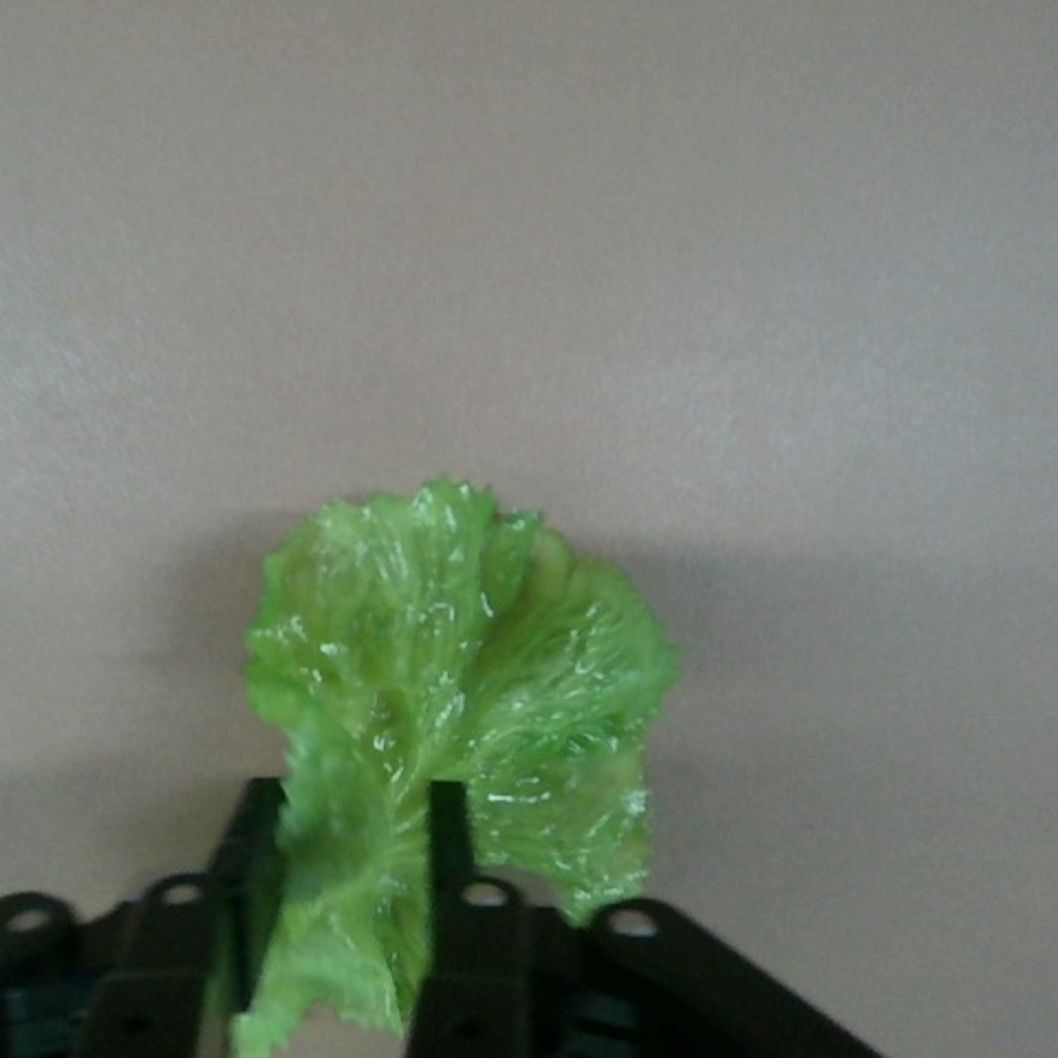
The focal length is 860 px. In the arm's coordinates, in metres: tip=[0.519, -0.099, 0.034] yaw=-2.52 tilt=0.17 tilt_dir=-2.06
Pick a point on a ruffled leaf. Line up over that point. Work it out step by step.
Ruffled leaf: pixel (455, 704)
Spot straight below the gripper: (354, 861)
Offset right in the image: about 0.019 m
Offset up in the image: about 0.030 m
Image right, in the arm's axes = (cos(yaw), sin(yaw)) = (cos(-2.52), sin(-2.52)) = (-0.813, -0.582)
Image up, in the arm's axes = (-sin(yaw), cos(yaw)) = (0.582, -0.813)
Move = offset right * image right + offset up * image up = 0.019 * (-0.813, -0.582) + 0.030 * (0.582, -0.813) = (0.002, -0.035) m
Target = tip + move = (0.519, -0.099) + (0.002, -0.035) = (0.521, -0.134) m
Length of the move = sqrt(0.002^2 + (-0.035)^2) = 0.035 m
Lined up to begin with (within 0.02 m)? 0.035 >= 0.02, so no
